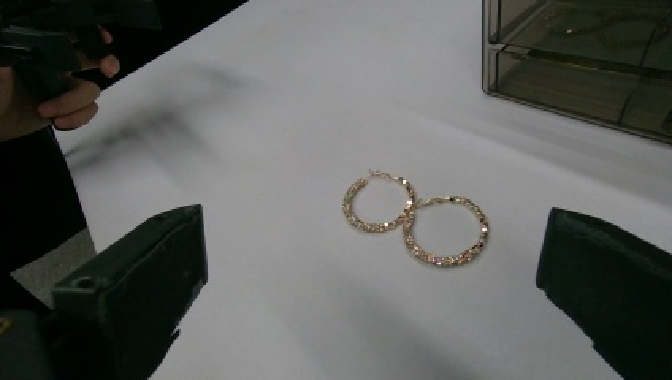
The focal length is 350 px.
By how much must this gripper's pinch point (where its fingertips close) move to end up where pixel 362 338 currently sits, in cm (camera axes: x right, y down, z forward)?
(0.4, 6.3, 4.8)

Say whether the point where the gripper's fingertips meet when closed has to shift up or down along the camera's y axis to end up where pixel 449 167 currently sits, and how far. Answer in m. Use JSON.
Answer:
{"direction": "up", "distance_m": 0.020}

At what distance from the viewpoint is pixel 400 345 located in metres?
0.152

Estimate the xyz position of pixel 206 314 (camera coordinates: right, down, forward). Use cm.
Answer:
(-7.4, 7.1, 19.7)

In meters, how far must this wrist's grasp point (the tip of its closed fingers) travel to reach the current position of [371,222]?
0.090

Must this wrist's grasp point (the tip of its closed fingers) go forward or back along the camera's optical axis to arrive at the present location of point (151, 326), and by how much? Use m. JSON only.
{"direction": "back", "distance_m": 0.050}

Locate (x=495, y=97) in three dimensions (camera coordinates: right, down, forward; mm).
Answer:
(109, -63, 234)

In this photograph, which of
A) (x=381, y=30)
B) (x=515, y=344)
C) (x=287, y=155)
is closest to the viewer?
(x=515, y=344)

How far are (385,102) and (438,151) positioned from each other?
0.235ft

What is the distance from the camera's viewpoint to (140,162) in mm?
333

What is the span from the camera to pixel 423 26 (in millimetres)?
328

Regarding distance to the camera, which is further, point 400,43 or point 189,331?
point 400,43

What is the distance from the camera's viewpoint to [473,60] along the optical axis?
0.268 metres

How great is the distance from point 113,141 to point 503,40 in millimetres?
395

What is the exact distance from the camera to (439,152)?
0.714 feet

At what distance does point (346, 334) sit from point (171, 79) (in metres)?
0.419

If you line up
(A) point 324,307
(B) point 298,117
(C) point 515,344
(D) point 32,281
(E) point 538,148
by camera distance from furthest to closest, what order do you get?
(D) point 32,281
(B) point 298,117
(E) point 538,148
(A) point 324,307
(C) point 515,344

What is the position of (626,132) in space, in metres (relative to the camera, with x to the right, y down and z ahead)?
(0.157, -0.031, 0.184)

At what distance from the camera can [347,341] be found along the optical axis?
0.161 meters

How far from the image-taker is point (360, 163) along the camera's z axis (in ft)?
0.770

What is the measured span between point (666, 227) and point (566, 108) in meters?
0.083

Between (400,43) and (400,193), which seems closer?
(400,193)

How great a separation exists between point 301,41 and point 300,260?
0.288 m

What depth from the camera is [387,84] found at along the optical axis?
0.933ft

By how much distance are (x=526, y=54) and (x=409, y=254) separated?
0.134 metres

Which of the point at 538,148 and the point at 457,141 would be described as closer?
the point at 538,148

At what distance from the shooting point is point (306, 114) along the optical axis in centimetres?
29.4
